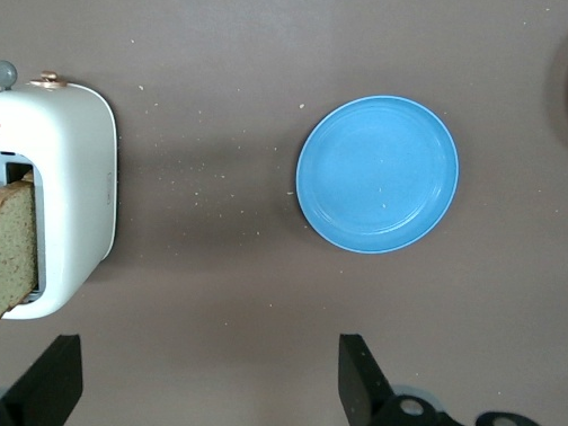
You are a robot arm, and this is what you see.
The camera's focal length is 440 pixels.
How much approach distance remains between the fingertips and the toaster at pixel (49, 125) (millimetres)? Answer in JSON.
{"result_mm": 232}

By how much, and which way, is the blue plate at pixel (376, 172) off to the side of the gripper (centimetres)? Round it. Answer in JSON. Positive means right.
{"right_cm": 18}

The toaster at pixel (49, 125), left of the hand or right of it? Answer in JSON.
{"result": "left"}

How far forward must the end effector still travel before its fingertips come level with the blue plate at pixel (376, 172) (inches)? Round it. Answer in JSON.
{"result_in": 15}

